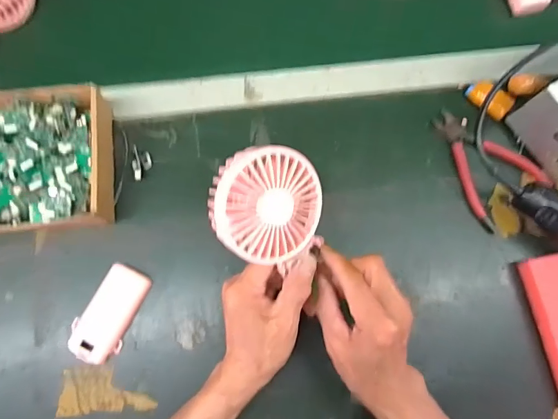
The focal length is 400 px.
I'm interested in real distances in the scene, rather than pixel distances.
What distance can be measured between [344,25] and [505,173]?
0.454m

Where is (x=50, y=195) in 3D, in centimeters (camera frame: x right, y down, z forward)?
(-22.7, -1.4, 39.2)

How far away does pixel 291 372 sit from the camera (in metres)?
0.405

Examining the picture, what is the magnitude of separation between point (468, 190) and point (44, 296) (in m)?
0.472

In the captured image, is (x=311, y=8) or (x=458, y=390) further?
(x=311, y=8)

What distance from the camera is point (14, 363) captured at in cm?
38.8

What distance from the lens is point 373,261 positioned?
33.8cm

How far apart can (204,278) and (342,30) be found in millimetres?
595

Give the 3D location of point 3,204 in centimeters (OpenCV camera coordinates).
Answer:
(-27.6, -0.5, 39.5)

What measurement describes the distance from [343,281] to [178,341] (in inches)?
7.41

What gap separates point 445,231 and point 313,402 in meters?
0.236

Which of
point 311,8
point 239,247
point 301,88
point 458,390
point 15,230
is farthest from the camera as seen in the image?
point 311,8

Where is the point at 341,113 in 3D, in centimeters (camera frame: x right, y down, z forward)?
(7.1, -11.0, 45.8)

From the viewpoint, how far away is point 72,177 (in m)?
0.402

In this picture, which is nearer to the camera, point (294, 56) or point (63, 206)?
point (63, 206)

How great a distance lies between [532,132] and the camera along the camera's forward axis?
458 mm

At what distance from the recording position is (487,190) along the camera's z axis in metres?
0.467

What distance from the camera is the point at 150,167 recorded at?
44.0 cm

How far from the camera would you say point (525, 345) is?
43.4 cm

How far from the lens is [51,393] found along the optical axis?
1.262 ft

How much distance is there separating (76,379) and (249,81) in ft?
1.208

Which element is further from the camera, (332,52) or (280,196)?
(332,52)

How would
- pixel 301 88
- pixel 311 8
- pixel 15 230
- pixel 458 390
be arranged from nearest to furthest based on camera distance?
pixel 15 230
pixel 458 390
pixel 301 88
pixel 311 8
